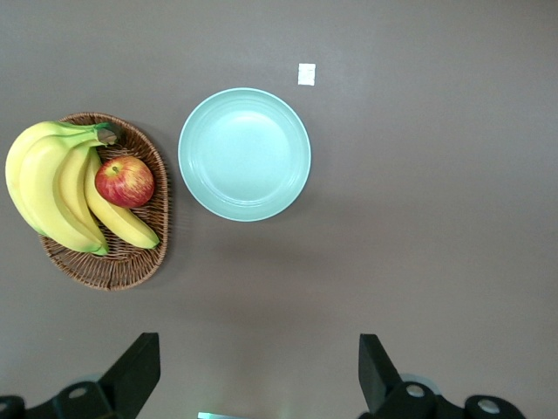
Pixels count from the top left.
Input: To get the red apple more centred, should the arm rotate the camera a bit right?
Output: No.
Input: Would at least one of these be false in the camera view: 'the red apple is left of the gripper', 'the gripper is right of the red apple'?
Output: No.
